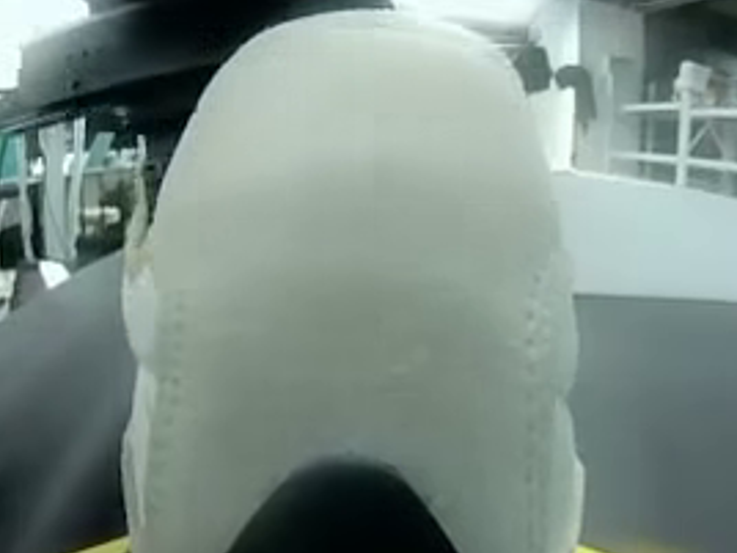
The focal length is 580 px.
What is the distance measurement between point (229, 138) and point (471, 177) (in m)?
0.035

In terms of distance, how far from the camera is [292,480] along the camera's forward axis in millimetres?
72

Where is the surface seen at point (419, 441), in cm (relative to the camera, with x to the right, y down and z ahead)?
(0.7, 2.2, 7.4)

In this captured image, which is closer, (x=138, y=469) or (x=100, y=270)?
(x=138, y=469)

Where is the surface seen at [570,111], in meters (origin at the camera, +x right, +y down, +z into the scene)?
(1.738, -1.457, 4.694)

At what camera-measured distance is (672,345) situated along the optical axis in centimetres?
33.9

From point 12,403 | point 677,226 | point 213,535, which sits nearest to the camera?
point 213,535

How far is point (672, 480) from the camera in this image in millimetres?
183

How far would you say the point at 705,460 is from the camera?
7.67 inches

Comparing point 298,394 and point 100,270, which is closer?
point 298,394

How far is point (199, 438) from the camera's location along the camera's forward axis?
2.95 inches

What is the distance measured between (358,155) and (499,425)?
42mm

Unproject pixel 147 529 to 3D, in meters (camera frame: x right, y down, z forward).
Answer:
(-0.033, 0.037, 0.076)

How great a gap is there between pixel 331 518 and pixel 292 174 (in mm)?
46

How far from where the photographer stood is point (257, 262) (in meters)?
0.077

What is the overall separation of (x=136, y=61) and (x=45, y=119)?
28 mm

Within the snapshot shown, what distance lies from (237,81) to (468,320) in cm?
4.9

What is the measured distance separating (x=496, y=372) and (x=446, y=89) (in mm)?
41

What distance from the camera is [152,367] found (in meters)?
0.078

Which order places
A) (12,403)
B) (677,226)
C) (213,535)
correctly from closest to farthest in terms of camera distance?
(213,535)
(12,403)
(677,226)

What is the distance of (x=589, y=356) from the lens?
0.314 metres

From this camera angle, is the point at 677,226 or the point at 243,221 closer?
the point at 243,221

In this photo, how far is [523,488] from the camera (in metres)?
0.079
